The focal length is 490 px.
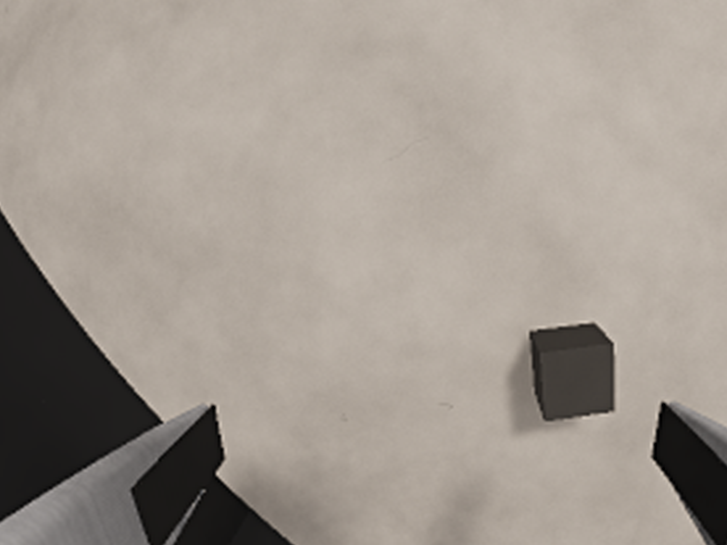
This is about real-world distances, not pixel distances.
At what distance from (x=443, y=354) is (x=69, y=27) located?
285mm

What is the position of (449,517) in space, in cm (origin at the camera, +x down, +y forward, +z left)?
(13.3, 24.2, -4.4)

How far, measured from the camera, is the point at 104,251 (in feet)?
0.828

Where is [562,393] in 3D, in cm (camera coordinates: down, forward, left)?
(5.0, 18.6, -8.2)

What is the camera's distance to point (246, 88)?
22.2 centimetres

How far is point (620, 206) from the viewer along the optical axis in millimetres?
198

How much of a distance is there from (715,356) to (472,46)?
0.630 feet

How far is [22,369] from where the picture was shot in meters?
1.161

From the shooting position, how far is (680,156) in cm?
18.8

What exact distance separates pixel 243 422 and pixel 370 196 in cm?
13.8

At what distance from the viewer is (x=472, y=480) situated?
235 mm

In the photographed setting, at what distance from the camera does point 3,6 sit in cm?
24.2

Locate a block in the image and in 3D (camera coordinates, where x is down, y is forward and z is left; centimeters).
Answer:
(572, 372), at (4.0, 18.4, -8.5)

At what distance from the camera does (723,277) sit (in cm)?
19.2
